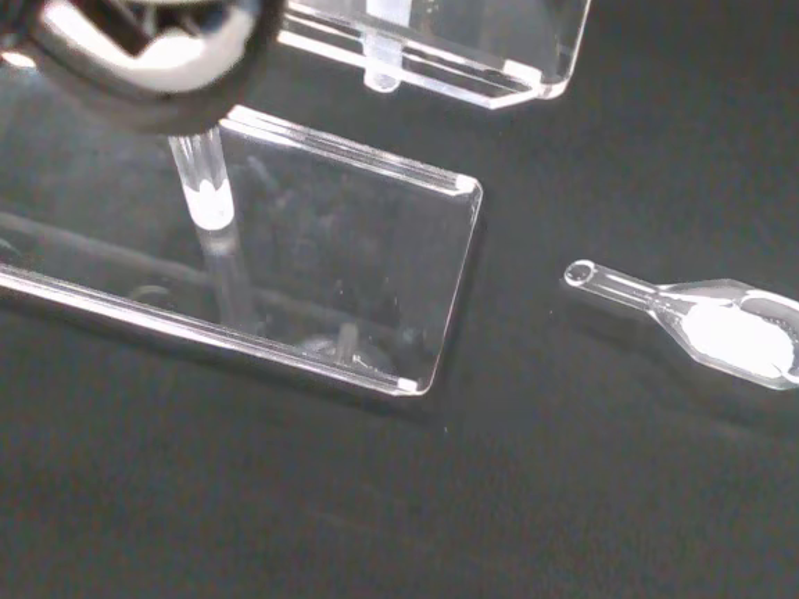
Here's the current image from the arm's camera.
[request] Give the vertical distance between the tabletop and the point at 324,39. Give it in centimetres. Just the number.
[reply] 17.8
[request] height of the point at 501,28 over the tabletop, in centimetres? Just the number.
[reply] 18.3
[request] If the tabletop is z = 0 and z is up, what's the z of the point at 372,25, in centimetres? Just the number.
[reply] 18.1
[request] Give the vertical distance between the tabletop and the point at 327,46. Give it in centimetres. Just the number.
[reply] 17.7
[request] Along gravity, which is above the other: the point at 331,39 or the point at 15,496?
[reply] point at 331,39
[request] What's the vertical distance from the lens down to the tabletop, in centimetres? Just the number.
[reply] 31.2
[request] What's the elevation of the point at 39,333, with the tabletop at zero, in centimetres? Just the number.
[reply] 0.0
